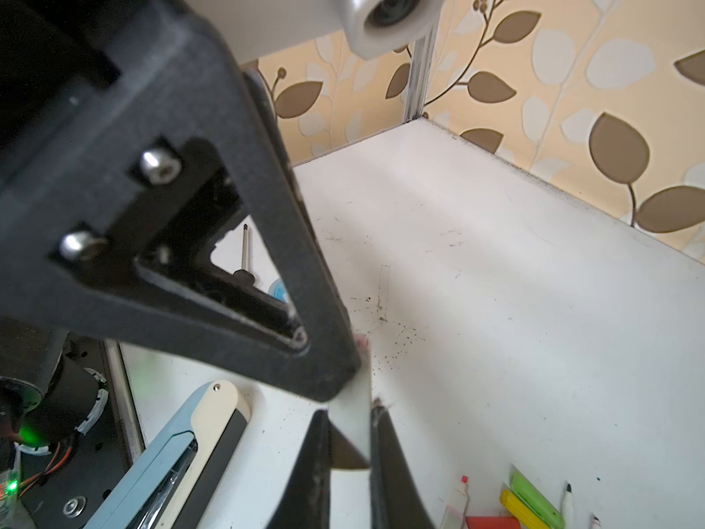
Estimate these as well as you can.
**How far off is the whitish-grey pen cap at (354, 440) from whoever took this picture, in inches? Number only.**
3.4

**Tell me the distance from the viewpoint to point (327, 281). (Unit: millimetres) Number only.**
70

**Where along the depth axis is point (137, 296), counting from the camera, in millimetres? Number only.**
62

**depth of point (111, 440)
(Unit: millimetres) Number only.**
268

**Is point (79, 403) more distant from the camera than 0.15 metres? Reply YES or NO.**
YES

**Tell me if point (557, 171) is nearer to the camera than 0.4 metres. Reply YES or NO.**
NO

